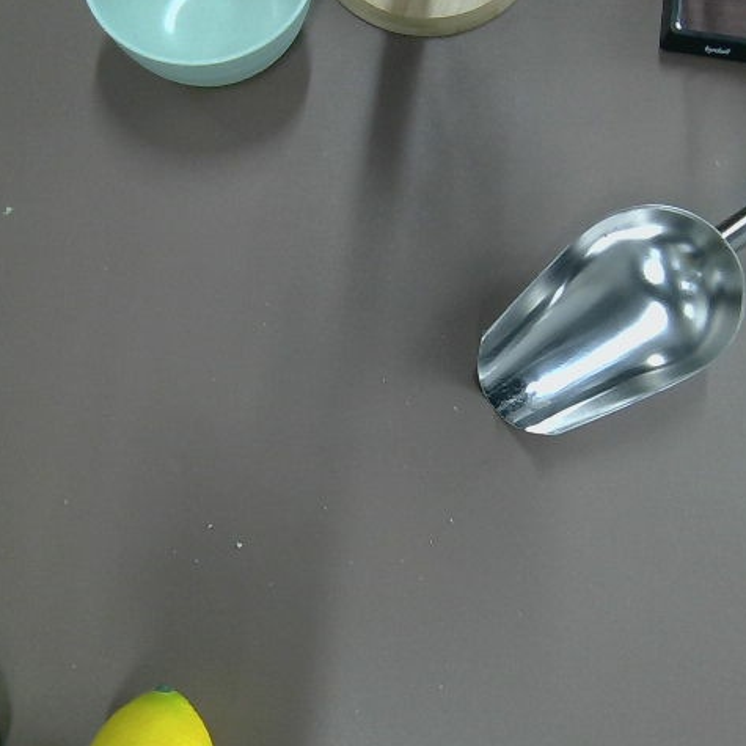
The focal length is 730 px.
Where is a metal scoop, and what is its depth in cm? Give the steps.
Pixel: (636, 307)
Endpoints: (644, 205), (718, 353)
Span in pixels = √((718 - 644)² + (353 - 205)²) = 165 px
Actual span ≈ 8.9 cm
Distance from the camera = focal length · actual span / span in pixels = 730 · 8.9 / 165 = 39.4 cm
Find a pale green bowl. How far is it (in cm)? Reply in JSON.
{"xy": [197, 40], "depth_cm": 46.2}
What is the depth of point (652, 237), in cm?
39.9
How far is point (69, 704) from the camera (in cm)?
38.6
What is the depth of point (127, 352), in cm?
42.4
